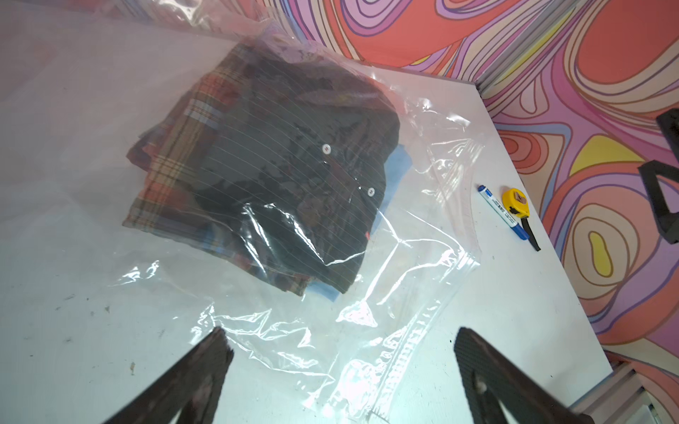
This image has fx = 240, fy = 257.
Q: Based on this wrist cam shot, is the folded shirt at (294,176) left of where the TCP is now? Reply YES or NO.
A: YES
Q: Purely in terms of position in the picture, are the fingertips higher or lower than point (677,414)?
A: higher
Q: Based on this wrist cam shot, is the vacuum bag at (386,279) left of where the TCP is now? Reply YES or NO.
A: NO
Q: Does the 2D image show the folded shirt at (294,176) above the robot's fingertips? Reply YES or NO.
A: YES
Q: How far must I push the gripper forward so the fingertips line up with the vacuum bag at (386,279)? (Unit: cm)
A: approx. 22.1 cm
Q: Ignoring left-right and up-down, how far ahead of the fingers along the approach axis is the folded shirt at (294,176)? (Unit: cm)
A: approx. 18.4 cm
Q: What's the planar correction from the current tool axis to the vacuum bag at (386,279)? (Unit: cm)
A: 7.2 cm right / 17.2 cm down
